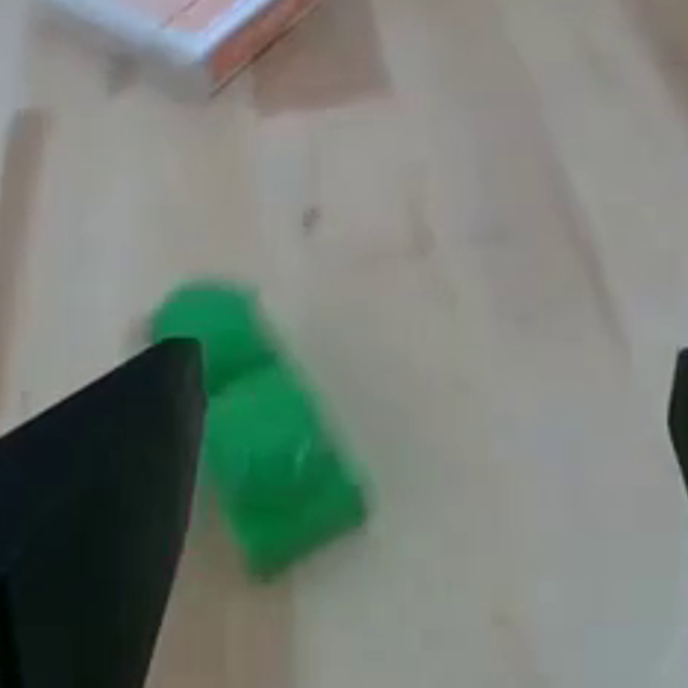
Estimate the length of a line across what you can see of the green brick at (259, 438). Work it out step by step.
Real size ≈ 6.8 cm
Edges: (179, 288), (318, 547)
Size in the image = √((318 − 179)² + (547 − 288)²) = 294 px
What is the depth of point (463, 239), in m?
0.279
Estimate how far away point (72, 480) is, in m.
0.071
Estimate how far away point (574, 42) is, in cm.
33.2
